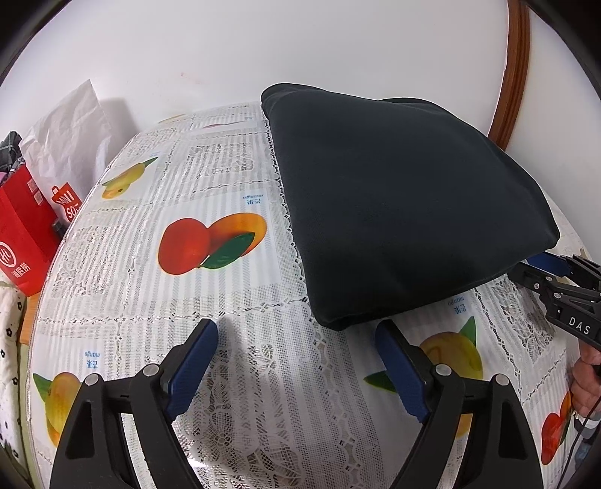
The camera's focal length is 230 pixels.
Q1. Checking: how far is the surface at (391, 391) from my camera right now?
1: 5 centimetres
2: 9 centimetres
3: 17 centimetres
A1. 2

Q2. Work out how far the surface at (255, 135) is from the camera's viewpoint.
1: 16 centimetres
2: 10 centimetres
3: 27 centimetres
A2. 3

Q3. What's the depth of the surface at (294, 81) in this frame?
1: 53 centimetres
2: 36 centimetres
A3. 2

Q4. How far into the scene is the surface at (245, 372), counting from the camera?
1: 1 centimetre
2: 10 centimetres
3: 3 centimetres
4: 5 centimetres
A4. 2

